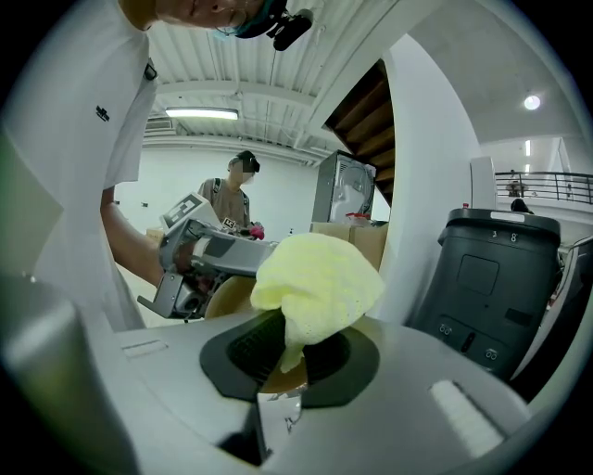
> The surface at (389, 188) from the surface at (215, 172), distance, in metres? Leave out the unit.
3.58
> The surface at (276, 114) from the surface at (207, 134), distance, in metres? Leave out the unit.
1.87
> The surface at (214, 142) from the surface at (222, 207), distance, in metres? Leave out the unit.
2.75
> Can you tell how far the surface at (214, 142) is from the camera, in metres? Leave out the unit.
2.50
> Am I right that the surface at (276, 114) is closer to the camera than the surface at (207, 134), or not? Return a boolean.
true
> Depth to the surface at (222, 207), please. In metres, please. Leave out the unit.
0.93
